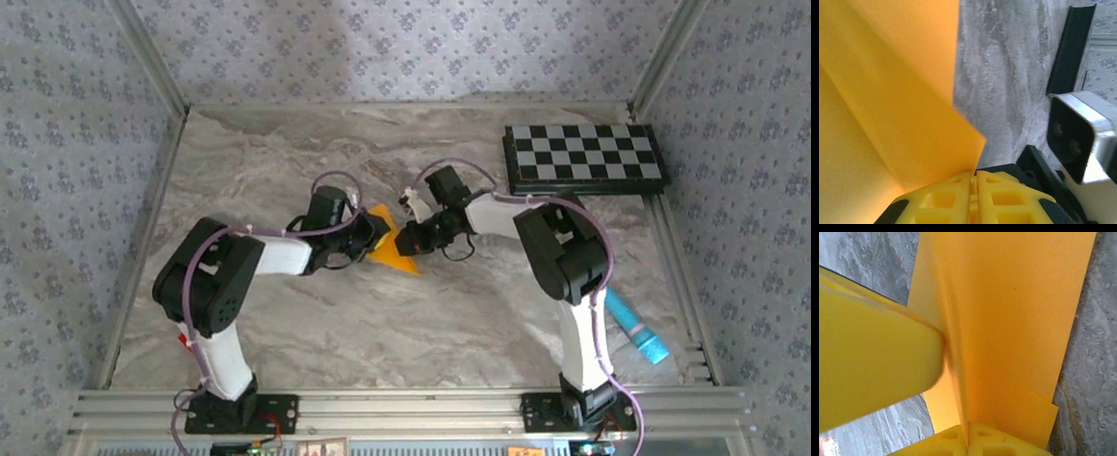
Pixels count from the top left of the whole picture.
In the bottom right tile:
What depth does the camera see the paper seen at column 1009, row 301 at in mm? 84 millimeters
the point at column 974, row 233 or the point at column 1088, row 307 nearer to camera the point at column 1088, row 307
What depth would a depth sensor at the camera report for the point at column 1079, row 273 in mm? 70 millimeters
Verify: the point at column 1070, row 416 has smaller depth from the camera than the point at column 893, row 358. nope
